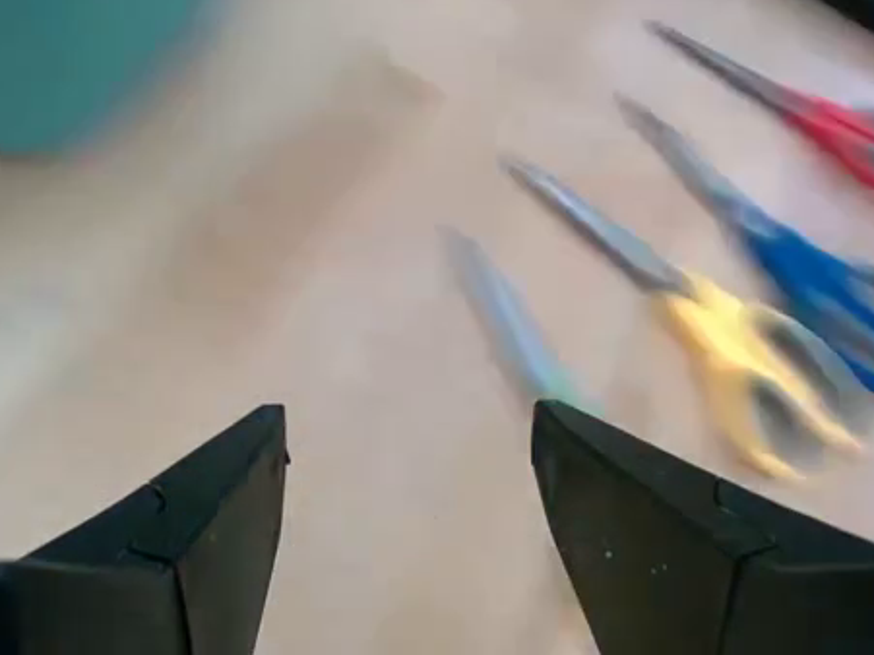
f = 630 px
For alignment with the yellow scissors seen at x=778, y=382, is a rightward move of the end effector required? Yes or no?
yes

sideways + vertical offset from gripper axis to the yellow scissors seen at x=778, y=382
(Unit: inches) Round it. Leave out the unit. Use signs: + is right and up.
[7, -3]

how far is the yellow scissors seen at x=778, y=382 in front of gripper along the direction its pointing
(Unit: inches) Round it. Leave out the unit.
6

